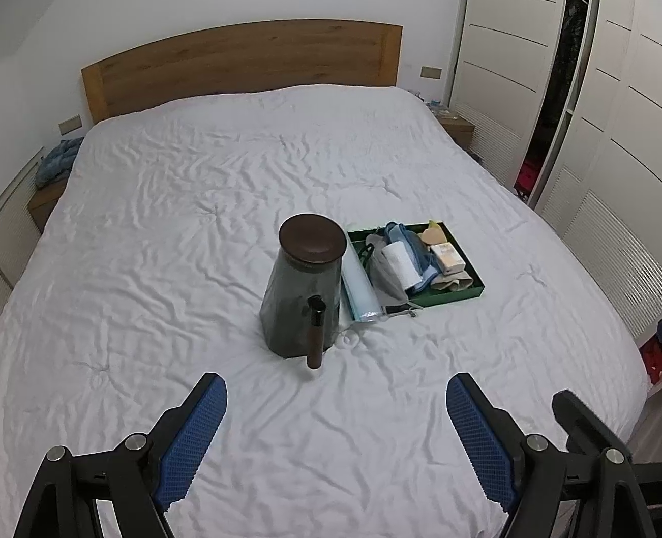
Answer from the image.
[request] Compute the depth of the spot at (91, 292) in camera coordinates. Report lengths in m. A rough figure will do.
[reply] 0.55
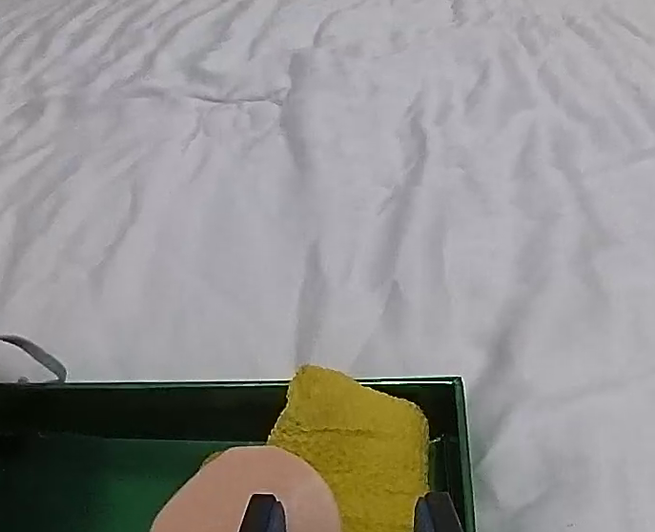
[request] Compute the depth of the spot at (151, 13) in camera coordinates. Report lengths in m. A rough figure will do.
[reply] 0.49
